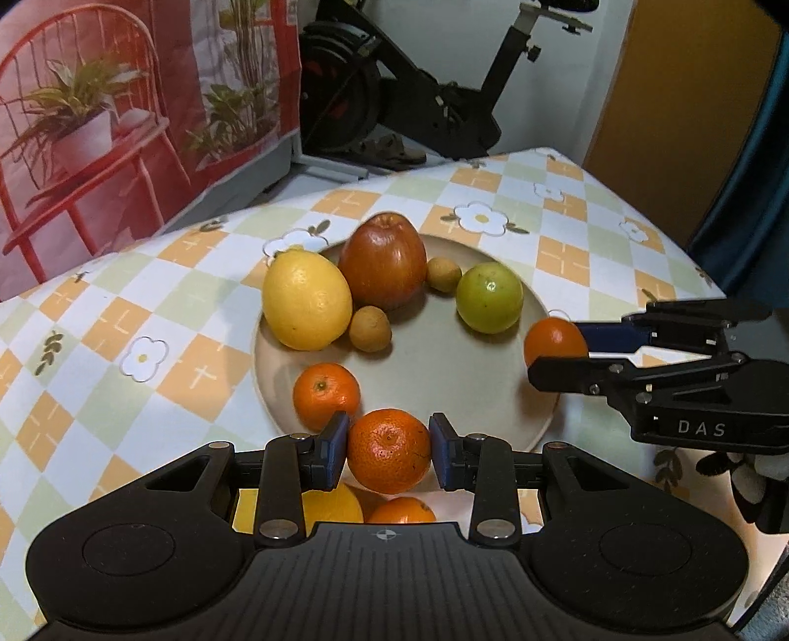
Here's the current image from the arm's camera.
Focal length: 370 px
Operator: Using the usual image convention with the origin at the top-left corner, which has a greater row index: the orange located at 387,452 or the green fruit located at 488,297?
Robot: The orange.
Operator: Would a leftward swipe starting at the yellow fruit located at 308,308, as seen by the camera, head toward the green fruit located at 488,297?
Robot: No.
Operator: Would it be incorrect to say the orange located at 387,452 sits farther from the lens than the yellow fruit located at 308,308?
Robot: Yes.
Operator: With zero at the image's left edge, would a horizontal ruler reading at the yellow fruit located at 308,308 exceed one at the green fruit located at 488,297?
Robot: No.
